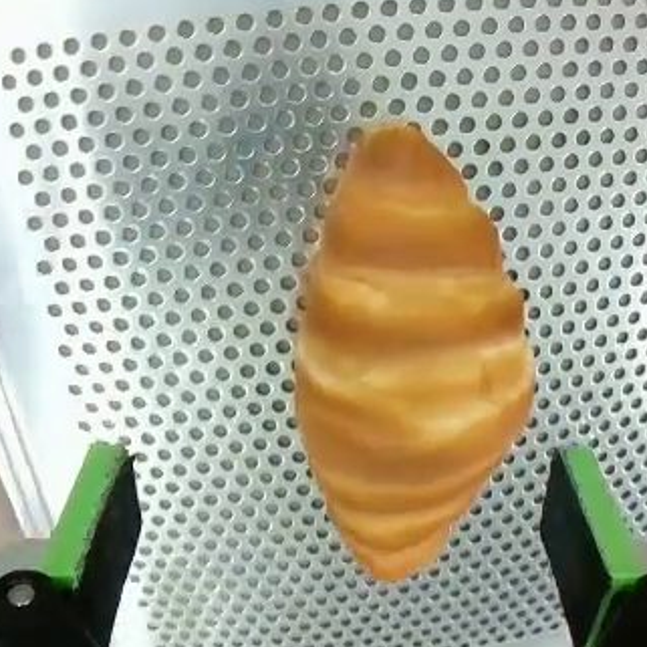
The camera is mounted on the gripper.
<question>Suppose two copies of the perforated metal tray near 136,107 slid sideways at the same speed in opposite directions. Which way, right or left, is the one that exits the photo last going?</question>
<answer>right</answer>
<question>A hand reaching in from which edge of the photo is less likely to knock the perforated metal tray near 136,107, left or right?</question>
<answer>right</answer>
